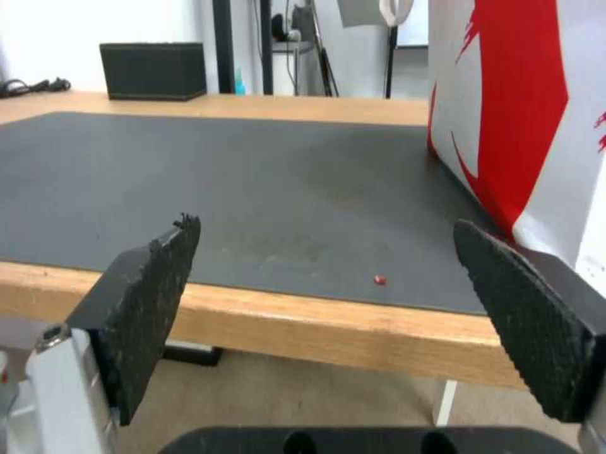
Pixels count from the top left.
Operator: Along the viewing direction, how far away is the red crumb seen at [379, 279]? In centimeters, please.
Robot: 21.8 cm.
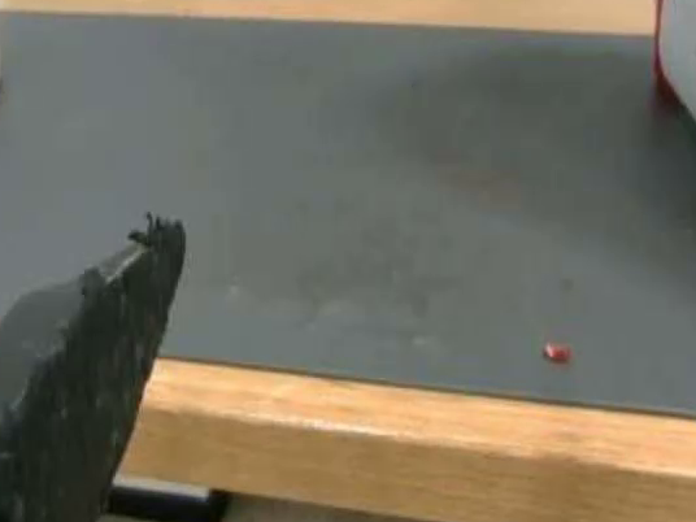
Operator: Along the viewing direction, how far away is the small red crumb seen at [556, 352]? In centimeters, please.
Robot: 21.5 cm.
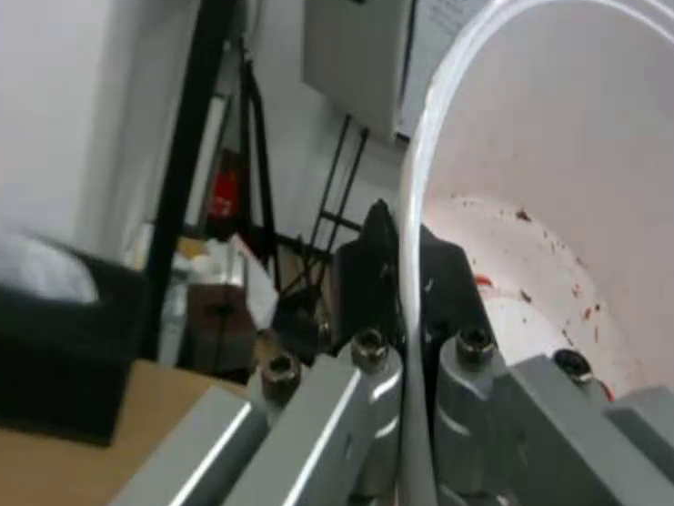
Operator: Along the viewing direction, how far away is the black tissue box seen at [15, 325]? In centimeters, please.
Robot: 41.5 cm.
